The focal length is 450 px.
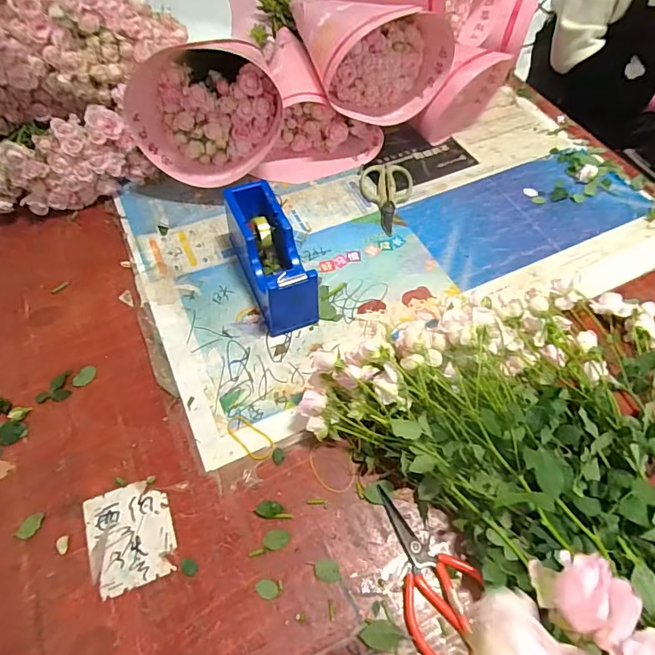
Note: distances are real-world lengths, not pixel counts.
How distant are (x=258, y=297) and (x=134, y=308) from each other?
183 mm

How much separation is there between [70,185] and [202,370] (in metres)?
0.399

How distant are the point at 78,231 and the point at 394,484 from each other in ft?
2.087

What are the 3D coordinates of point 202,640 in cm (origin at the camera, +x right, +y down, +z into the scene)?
(-12.6, 31.5, 45.5)

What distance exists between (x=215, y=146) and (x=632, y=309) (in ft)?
2.243

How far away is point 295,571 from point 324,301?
36.0cm

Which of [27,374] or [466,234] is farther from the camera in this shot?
[466,234]

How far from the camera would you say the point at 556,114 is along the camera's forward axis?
3.163ft

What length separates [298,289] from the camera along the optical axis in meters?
0.590

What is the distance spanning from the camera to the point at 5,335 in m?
0.643

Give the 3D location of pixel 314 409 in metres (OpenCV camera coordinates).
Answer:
(-0.015, 0.093, 0.515)

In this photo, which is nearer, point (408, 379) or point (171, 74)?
point (408, 379)

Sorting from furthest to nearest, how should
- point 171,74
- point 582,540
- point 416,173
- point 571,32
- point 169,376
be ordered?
point 571,32 → point 416,173 → point 171,74 → point 169,376 → point 582,540

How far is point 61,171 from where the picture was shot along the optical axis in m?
0.708

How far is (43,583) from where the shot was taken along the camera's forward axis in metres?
0.482

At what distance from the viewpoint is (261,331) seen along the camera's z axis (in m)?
0.653

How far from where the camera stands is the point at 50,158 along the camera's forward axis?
697 millimetres

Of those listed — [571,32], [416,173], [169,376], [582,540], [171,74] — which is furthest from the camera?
[571,32]

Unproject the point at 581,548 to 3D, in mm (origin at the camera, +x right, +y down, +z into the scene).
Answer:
(254, 221, 452)

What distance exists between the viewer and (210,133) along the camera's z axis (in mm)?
722

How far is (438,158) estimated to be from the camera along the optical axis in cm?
87.5

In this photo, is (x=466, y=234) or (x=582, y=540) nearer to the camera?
(x=582, y=540)

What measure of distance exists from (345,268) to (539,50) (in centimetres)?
95.8
